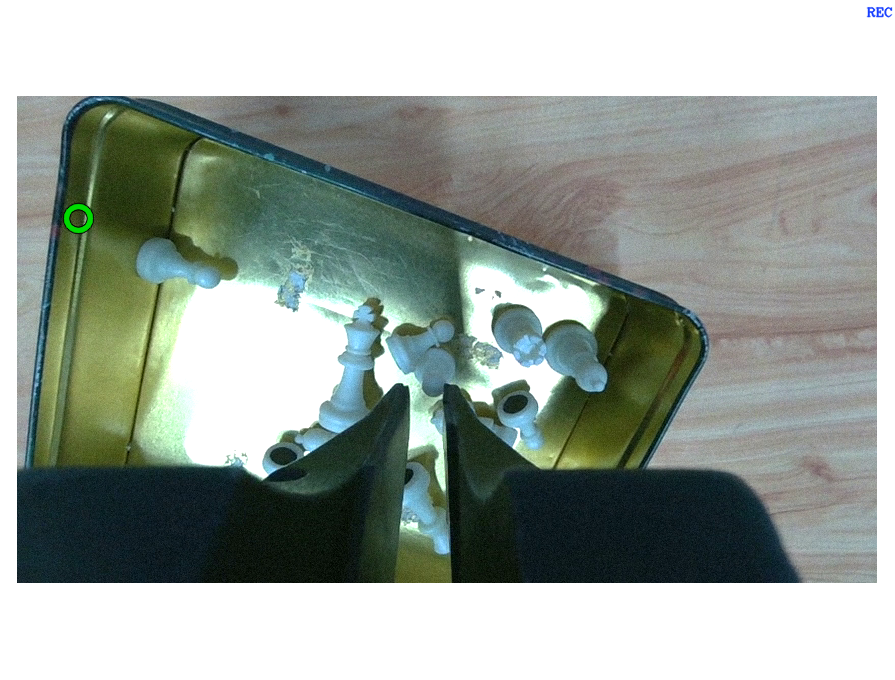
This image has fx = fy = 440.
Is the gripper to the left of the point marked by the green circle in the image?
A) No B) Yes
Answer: A) No
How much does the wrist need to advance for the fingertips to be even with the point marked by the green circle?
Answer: 1.3 centimeters
